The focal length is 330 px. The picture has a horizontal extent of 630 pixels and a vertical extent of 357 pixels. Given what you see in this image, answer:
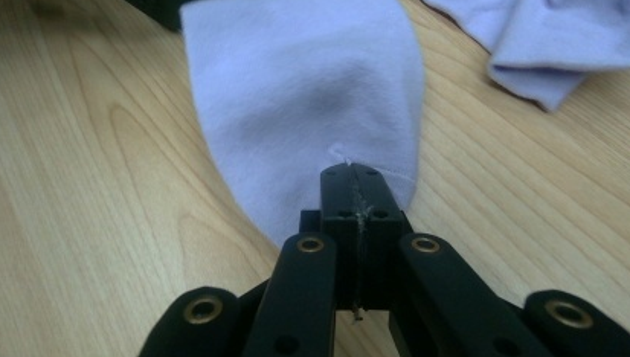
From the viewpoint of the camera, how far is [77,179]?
12.1cm

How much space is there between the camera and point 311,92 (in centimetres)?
9.7

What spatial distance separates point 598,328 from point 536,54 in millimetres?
102

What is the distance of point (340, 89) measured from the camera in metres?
0.098

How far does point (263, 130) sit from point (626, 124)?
0.136 metres

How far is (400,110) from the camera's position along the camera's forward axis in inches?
3.84

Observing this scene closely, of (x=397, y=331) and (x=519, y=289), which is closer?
(x=397, y=331)

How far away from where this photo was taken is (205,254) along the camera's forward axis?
0.109 metres

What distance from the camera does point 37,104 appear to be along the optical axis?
0.135 m

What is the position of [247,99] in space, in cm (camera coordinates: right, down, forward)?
(-2.0, -2.3, 9.6)

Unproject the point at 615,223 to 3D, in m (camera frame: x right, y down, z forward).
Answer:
(0.100, 0.015, 0.110)

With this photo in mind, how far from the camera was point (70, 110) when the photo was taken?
0.133 metres

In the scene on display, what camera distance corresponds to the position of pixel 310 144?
0.323 ft

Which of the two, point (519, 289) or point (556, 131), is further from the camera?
point (556, 131)

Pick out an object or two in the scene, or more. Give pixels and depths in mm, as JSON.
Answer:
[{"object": "sock", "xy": [298, 87], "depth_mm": 97}]

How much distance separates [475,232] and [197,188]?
0.317 ft

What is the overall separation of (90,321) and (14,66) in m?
0.119

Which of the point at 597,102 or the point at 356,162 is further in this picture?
the point at 597,102
